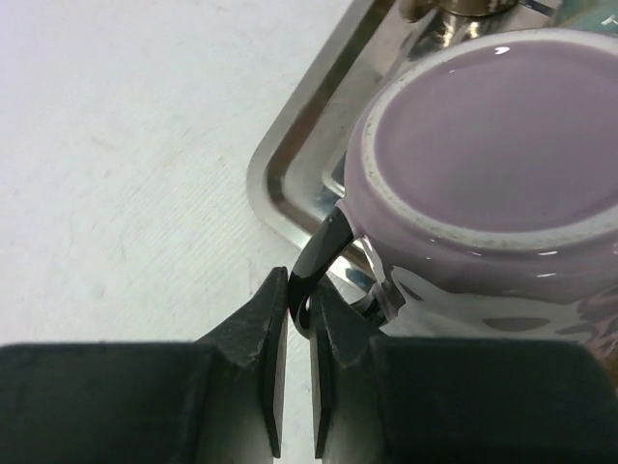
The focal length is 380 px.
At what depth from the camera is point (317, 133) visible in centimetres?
24.1

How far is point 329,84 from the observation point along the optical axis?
23.9 centimetres

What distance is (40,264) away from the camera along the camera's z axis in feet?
0.937

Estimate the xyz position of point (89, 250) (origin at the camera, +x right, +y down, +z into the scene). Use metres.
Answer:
(-0.159, 0.015, 0.276)

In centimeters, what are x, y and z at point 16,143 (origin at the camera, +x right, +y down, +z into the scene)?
(-23.3, -7.0, 30.2)

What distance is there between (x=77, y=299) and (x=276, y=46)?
0.749 feet

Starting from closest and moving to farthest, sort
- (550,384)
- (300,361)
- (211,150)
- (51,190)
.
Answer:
1. (550,384)
2. (300,361)
3. (211,150)
4. (51,190)

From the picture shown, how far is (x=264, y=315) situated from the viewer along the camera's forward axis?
0.095 meters

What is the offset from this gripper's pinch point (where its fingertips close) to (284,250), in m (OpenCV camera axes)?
(-0.011, -0.006, 0.092)

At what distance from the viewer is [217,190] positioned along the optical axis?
0.256 m

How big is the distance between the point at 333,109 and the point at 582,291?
18.4 centimetres

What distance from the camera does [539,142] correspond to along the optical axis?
0.095 metres

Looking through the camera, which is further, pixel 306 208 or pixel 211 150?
pixel 211 150

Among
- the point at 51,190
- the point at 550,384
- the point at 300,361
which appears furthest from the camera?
the point at 51,190

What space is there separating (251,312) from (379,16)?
216 millimetres

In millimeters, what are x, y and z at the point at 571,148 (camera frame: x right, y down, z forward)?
(65, -20, 93)

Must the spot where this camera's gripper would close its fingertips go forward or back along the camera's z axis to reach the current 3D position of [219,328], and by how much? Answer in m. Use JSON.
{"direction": "back", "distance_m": 0.061}

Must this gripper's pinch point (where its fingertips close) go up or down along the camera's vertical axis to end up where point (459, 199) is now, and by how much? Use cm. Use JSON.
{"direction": "up", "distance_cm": 2.7}

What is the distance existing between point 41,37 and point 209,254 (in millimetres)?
237

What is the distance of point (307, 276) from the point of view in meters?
0.122

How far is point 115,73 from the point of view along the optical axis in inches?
11.22

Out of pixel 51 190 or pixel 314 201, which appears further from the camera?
pixel 51 190

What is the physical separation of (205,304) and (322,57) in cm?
17.5

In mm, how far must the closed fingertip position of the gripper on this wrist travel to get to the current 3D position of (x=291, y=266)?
90

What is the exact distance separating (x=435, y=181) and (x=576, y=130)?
0.036 m

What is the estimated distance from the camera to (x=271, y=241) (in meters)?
0.243

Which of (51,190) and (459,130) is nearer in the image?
(459,130)
